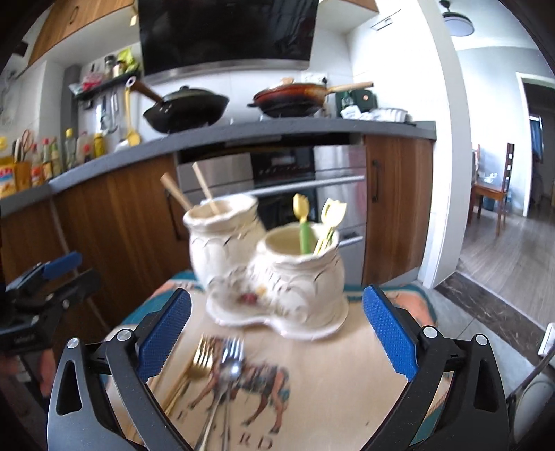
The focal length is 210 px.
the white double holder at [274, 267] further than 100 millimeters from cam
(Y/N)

Y

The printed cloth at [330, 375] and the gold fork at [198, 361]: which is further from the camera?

The gold fork.

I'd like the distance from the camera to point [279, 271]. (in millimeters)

That's 192 millimeters.

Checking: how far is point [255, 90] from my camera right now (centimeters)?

Roughly 98.3 centimeters from the viewpoint.

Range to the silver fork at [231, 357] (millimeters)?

About 209 millimeters.

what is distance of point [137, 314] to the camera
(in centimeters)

Roughly 27.4 centimeters.

